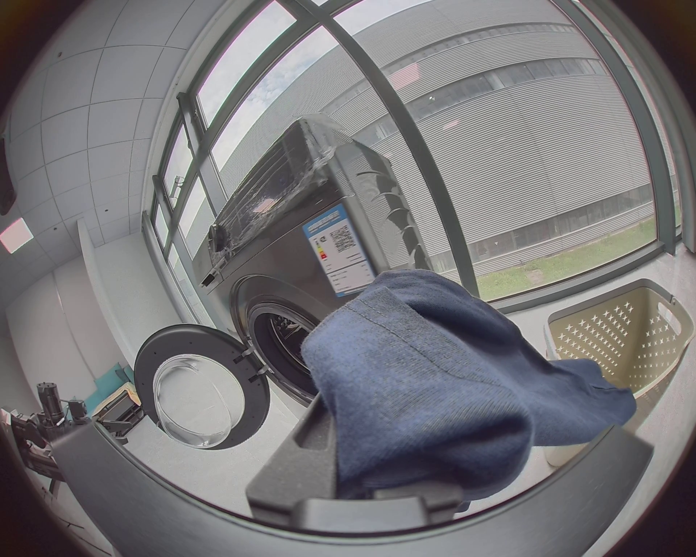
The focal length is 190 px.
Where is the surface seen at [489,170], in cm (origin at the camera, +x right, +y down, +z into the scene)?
(64.2, -48.7, 65.7)

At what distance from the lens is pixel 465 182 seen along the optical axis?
2.393 ft

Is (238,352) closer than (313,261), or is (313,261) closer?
(313,261)

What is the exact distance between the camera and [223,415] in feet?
1.240

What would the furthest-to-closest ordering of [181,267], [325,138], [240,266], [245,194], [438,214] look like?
[181,267] > [438,214] > [240,266] > [245,194] > [325,138]

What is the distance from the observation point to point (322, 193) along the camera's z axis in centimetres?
21.0

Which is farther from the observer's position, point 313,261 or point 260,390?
point 260,390

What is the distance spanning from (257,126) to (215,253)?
124.4 cm

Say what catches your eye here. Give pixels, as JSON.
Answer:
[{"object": "garment", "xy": [435, 370]}]

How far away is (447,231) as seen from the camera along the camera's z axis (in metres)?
0.724

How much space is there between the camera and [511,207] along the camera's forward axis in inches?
26.57

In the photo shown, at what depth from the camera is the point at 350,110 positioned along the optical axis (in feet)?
2.489

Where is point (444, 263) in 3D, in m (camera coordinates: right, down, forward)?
(0.475, -0.067, 0.873)

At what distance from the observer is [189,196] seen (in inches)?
66.33

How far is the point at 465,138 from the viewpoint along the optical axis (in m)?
0.648

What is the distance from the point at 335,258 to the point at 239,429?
66.3cm

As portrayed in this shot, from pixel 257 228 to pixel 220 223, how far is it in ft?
0.453

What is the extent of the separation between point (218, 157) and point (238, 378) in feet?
5.958
